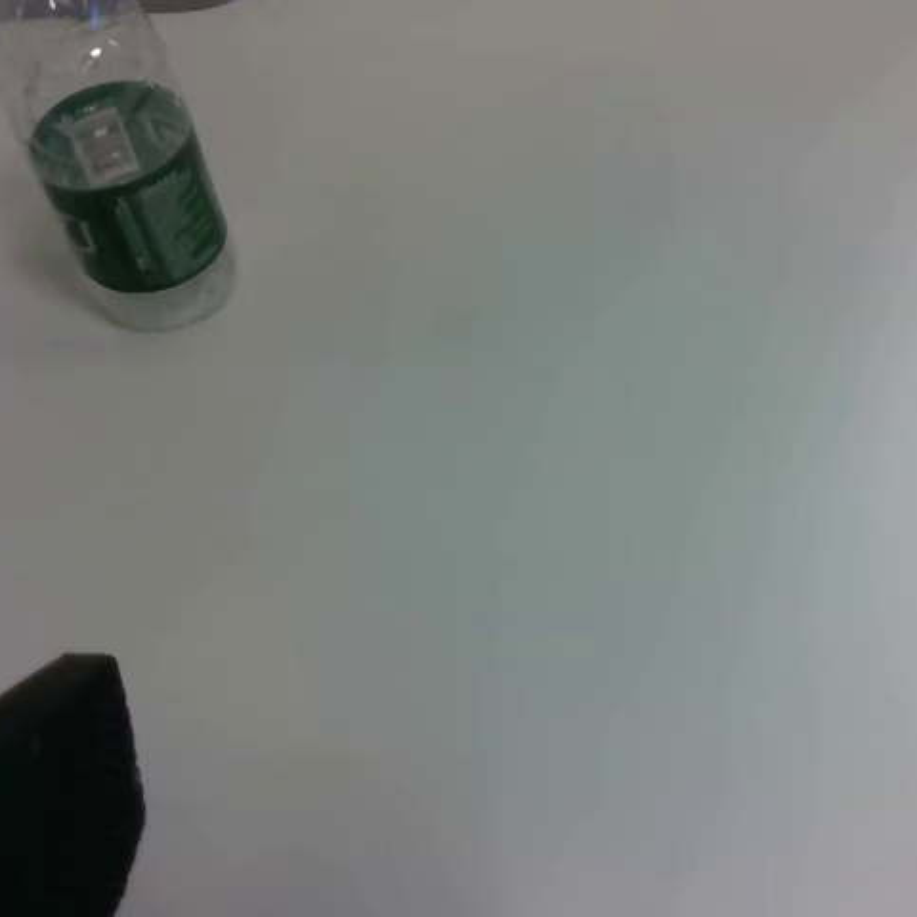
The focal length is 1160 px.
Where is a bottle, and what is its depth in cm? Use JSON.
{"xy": [127, 191], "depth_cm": 38.2}
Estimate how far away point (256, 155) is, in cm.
51.8
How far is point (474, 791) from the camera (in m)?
0.344
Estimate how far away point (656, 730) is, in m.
0.360
